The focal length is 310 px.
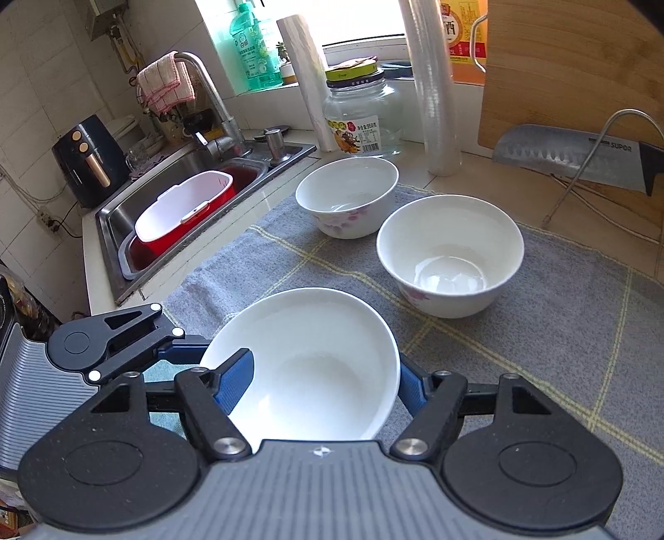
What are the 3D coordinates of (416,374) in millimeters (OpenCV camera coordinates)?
(35, 33, 105)

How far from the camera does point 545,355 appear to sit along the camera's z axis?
0.175 metres

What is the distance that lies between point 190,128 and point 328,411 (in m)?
0.944

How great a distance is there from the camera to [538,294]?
8.07 inches

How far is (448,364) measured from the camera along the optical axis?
19.9 cm

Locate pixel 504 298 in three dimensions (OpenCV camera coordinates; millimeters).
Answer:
(147, 11, 217)

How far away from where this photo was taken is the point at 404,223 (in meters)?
0.244

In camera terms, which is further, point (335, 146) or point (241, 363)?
point (335, 146)

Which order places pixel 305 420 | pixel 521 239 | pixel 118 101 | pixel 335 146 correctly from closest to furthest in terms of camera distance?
pixel 305 420
pixel 521 239
pixel 335 146
pixel 118 101

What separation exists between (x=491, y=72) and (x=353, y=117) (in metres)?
0.186

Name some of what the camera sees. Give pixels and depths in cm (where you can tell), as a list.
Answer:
- cutting board [572,62]
- knife [581,155]
- towel [539,332]: 18.7 cm

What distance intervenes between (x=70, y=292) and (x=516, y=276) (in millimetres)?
2027

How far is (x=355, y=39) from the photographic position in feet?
1.612

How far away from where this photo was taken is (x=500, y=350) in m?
0.191

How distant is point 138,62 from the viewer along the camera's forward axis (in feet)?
2.867

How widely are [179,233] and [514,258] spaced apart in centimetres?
44.6

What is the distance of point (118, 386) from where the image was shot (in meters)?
0.073

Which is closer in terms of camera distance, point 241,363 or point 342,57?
point 241,363
